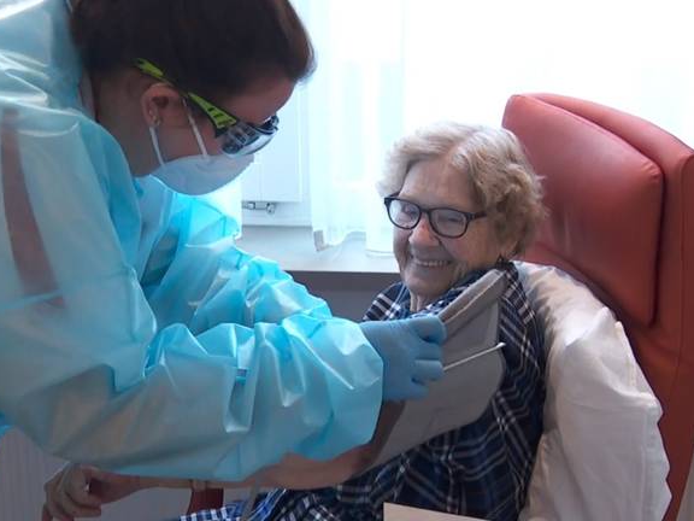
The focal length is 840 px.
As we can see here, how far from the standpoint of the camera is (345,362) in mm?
954

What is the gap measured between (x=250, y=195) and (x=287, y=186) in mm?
90

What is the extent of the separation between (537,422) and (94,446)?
65cm

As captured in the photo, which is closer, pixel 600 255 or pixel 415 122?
pixel 600 255

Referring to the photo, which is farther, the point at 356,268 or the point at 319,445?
the point at 356,268

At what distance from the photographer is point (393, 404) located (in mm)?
1022

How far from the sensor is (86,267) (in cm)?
84

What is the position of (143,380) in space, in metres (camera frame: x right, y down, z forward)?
(-0.21, 0.12, 0.88)

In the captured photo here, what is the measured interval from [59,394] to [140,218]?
293 mm

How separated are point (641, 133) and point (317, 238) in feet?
2.57

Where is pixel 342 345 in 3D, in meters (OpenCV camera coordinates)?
(0.00, 0.10, 0.97)

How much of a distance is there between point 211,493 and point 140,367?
26.9 inches

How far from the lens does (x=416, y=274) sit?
1334 millimetres

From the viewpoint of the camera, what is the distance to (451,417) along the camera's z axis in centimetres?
107

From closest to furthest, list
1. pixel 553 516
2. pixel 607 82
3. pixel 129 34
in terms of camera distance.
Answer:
pixel 129 34, pixel 553 516, pixel 607 82

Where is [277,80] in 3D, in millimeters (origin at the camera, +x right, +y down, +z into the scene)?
(-80, -209, 978)

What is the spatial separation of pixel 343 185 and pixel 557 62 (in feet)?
1.65

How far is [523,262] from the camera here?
144 cm

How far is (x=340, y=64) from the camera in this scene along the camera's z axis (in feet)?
5.56

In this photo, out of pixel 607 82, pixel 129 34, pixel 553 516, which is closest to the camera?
pixel 129 34

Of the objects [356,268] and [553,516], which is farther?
[356,268]

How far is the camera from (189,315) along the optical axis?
1.28 m

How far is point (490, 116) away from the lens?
1.72 meters
